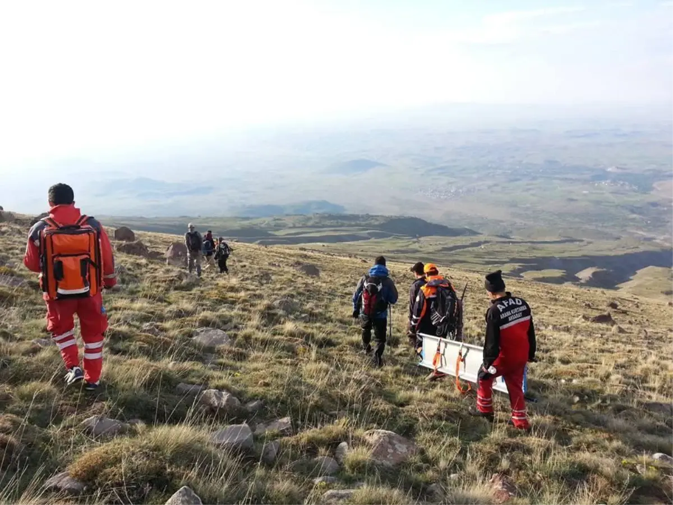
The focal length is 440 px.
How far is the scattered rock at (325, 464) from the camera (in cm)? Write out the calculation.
Opposite edges: (316, 466), (339, 466)
Physical span ≈ 25.9 cm
Apparent span = 339 - 316 = 23 px
Distance = focal length * physical span / apparent span = 440 * 25.9 / 23 = 495.5 cm
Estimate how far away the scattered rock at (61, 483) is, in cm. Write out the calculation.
Opposite edges: (47, 480), (85, 488)
Physical span ≈ 32.2 cm
Apparent span = sqrt((85 - 47)^2 + (488 - 480)^2) = 39 px
Distance = focal length * physical span / apparent span = 440 * 32.2 / 39 = 363.3 cm
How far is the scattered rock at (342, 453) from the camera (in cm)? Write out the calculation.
Opposite edges: (347, 442), (336, 460)
Physical span ≈ 24.6 cm
Apparent span = sqrt((347 - 336)^2 + (460 - 442)^2) = 21 px
Distance = focal length * physical span / apparent span = 440 * 24.6 / 21 = 515.4 cm
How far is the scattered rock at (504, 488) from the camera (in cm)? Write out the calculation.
Opposite edges: (499, 473), (499, 503)
Physical span ≈ 32.2 cm
Apparent span = 503 - 473 = 30 px
Distance = focal length * physical span / apparent span = 440 * 32.2 / 30 = 472.3 cm
